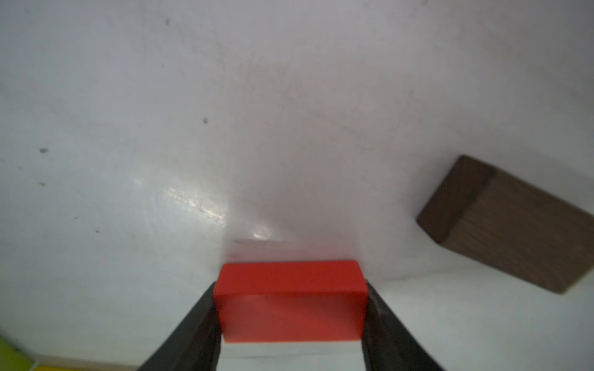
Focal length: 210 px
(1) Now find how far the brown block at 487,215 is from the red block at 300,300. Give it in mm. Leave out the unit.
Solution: 71
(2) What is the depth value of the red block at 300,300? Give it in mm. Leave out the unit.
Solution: 82
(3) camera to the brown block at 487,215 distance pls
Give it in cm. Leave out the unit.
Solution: 6.8
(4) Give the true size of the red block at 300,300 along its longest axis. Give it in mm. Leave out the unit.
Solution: 60
